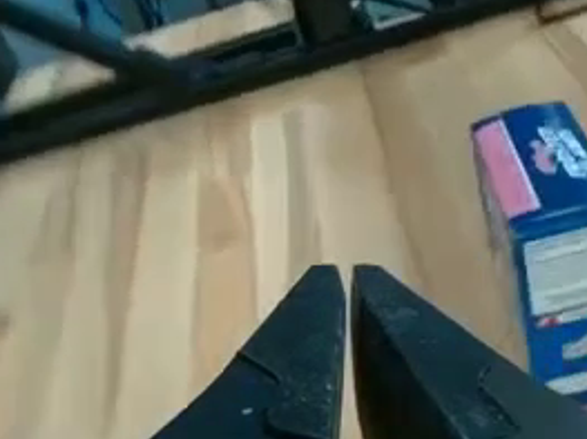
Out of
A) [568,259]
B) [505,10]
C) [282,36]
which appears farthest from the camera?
[282,36]

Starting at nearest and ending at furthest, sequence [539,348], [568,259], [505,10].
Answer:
[568,259] → [539,348] → [505,10]

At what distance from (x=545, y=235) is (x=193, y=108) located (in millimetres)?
432

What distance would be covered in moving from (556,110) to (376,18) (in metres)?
0.344

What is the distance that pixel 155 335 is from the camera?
448mm

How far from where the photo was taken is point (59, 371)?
1.475 feet

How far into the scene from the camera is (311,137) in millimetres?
552

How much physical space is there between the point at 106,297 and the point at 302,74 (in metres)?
0.259

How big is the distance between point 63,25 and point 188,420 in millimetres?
582

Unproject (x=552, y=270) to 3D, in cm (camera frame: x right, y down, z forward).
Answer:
(9.6, 1.9, 26.9)

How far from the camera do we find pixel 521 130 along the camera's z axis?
29.2 centimetres

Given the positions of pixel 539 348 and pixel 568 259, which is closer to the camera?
pixel 568 259

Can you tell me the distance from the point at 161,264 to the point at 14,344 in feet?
0.356

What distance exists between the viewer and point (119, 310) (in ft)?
1.557

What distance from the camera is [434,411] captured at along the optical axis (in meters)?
0.067

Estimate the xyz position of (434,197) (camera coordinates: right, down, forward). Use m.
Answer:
(0.090, -0.015, 0.464)

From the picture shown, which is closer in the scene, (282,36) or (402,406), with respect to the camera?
(402,406)

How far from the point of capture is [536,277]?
271mm

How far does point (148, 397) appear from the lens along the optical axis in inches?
16.29

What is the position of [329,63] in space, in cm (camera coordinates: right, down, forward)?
(3.0, -13.5, 61.6)

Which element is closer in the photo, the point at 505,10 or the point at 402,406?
the point at 402,406

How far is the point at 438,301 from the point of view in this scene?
0.401 m

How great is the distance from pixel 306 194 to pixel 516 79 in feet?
0.588
